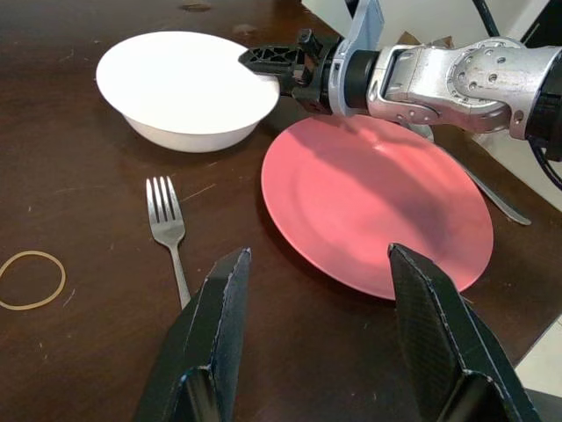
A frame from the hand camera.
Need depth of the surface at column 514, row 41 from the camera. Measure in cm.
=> Estimated at 23.5cm.
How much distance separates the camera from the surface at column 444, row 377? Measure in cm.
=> 7.0cm.
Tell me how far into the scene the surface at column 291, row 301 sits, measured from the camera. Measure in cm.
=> Estimated at 25.0cm.
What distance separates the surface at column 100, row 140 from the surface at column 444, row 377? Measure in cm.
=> About 31.5cm, straight-line.
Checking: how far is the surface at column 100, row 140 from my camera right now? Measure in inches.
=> Approximately 12.0in.
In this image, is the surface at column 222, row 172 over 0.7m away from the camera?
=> no
